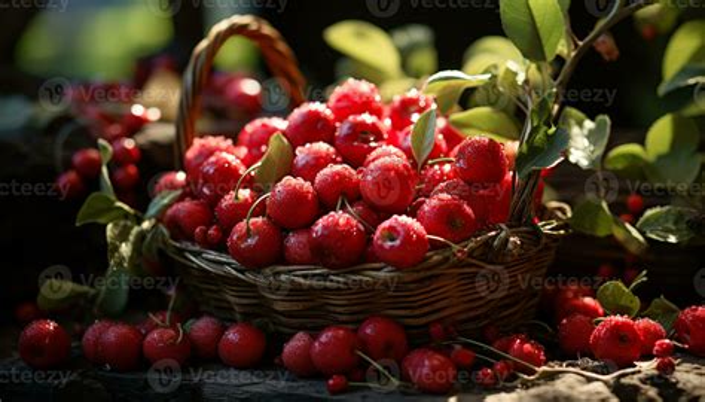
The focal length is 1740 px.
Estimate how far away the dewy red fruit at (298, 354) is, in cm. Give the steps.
Endpoints: (301, 331), (301, 376)
True size ≈ 2.4 cm
Size in pixels = 376 - 331 = 45 px
Distance from the camera = focal length × true size / size in pixels = 1740 × 2.4 / 45 = 92.8 cm
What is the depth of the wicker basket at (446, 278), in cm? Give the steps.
Endpoints: (183, 75), (532, 313)
True size ≈ 22.9 cm
Size in pixels = √((532 - 183)² + (313 - 75)²) = 422 px
Distance from the camera = focal length × true size / size in pixels = 1740 × 22.9 / 422 = 94.4 cm
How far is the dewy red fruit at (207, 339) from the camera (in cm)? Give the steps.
Endpoints: (205, 315), (205, 358)
True size ≈ 2.4 cm
Size in pixels = 358 - 315 = 43 px
Distance from the camera = focal length × true size / size in pixels = 1740 × 2.4 / 43 = 97.1 cm
